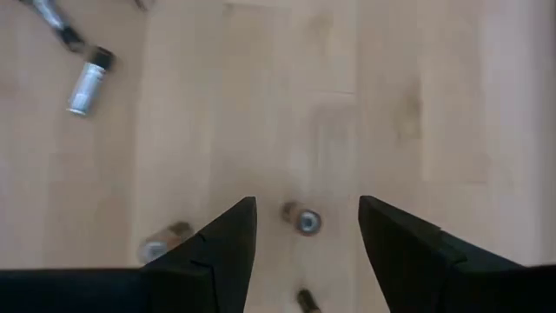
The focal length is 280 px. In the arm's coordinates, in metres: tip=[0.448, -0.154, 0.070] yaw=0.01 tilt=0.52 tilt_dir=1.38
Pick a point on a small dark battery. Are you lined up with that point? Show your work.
Small dark battery: at (306, 300)
Spot straight below the gripper: (283, 203)
Gap right in the picture ≈ 0.014 m
Gap up in the picture ≈ -0.059 m
Picture right, in the arm's axes = (cos(yaw), sin(yaw)) = (cos(0.01), sin(0.01)) = (1.000, 0.010)
Picture up, in the arm's axes = (-sin(yaw), cos(yaw)) = (-0.010, 1.000)
Move = gap right × picture right + gap up × picture up = 0.014 × (1.000, 0.010) + (-0.059) × (-0.010, 1.000) = (0.015, -0.059) m
New position = tip + move = (0.448, -0.154) + (0.015, -0.059) = (0.463, -0.213) m
Length of the move = √(0.015² + (-0.059)²) = 0.061 m
Lined up (within 0.02 m)? 0.061 ≥ 0.02, so no
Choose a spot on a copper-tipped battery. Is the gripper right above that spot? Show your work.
Copper-tipped battery: at (298, 216)
Spot straight below the gripper: (283, 203)
Gap right in the picture ≈ 0.010 m
Gap up in the picture ≈ -0.007 m
Picture right, in the arm's axes = (cos(yaw), sin(yaw)) = (cos(0.01), sin(0.01)) = (1.000, 0.010)
Picture up, in the arm's axes = (-sin(yaw), cos(yaw)) = (-0.010, 1.000)
Move = gap right × picture right + gap up × picture up = 0.010 × (1.000, 0.010) + (-0.007) × (-0.010, 1.000) = (0.010, -0.007) m
New position = tip + move = (0.448, -0.154) + (0.010, -0.007) = (0.458, -0.161) m
Length of the move = √(0.010² + (-0.007)²) = 0.012 m
Lined up (within 0.02 m)? 0.012 < 0.02, so yes
